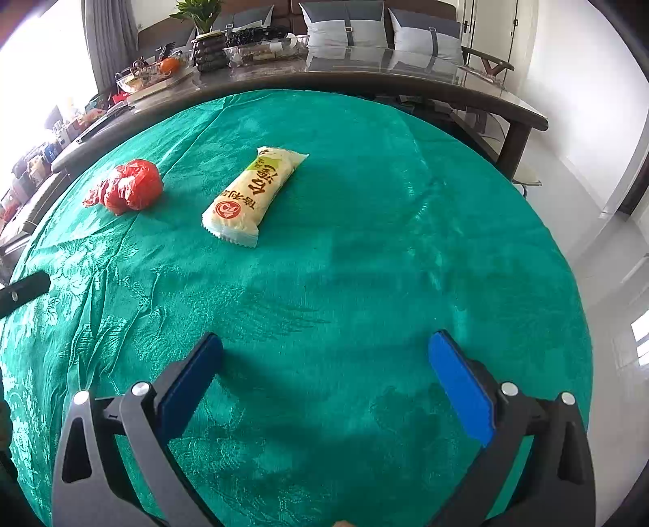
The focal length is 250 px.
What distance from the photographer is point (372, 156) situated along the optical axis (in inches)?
7.96

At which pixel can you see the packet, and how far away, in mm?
(253,195), 144 mm

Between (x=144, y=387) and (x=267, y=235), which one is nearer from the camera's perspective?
(x=144, y=387)

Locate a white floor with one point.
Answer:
[608, 243]

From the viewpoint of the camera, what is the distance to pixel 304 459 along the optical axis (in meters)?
0.08

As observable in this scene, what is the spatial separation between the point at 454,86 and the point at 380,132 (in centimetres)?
29.2

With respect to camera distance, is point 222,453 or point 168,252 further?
point 168,252

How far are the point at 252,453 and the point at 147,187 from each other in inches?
7.94

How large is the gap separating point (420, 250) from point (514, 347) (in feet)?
0.26

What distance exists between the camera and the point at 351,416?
0.09 metres

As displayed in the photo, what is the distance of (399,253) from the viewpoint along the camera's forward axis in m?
0.14

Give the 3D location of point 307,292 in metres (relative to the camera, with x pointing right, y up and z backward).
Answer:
(-0.008, -0.011, -0.126)

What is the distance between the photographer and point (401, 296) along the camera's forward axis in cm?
12.3

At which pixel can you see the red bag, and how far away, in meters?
(130, 186), 0.153 meters

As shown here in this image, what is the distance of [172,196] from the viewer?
17.9cm

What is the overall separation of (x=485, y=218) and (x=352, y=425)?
6.54 inches

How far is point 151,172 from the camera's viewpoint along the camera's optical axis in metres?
0.16

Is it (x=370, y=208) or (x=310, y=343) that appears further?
(x=370, y=208)

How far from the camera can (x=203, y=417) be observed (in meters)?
0.09

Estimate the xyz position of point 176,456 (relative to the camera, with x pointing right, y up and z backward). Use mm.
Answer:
(-68, -86, -75)
